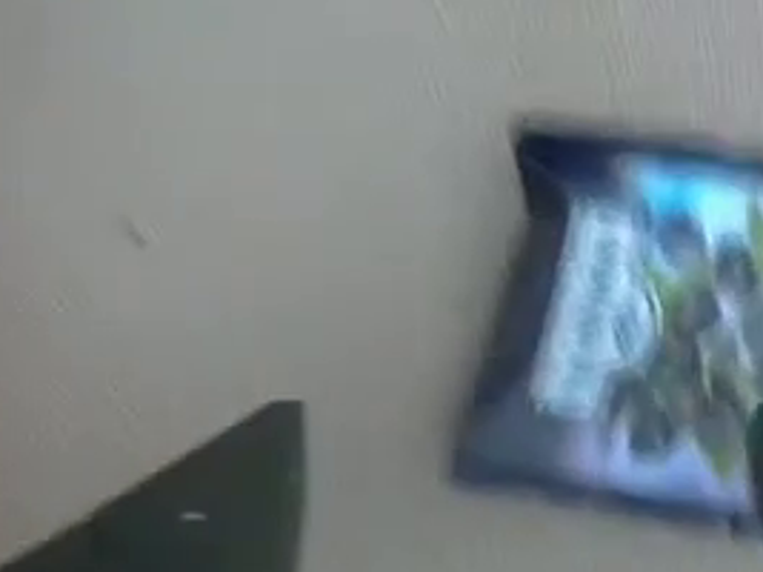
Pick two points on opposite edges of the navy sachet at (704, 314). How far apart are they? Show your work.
Actual size ≈ 6.4 cm
Edge pixels: (666, 519), (734, 154)
Size in pixels = sqrt((734 - 666)^2 + (519 - 154)^2) = 371 px
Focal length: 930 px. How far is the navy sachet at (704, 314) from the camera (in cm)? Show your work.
Distance from the camera = focal length * actual size / size in pixels = 930 * 6.4 / 371 = 16.0 cm
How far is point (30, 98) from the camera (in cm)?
15.9
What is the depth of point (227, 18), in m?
0.161
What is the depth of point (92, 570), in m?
0.064
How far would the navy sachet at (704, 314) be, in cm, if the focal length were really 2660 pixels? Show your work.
Distance from the camera = focal length * actual size / size in pixels = 2660 * 6.4 / 371 = 45.9 cm
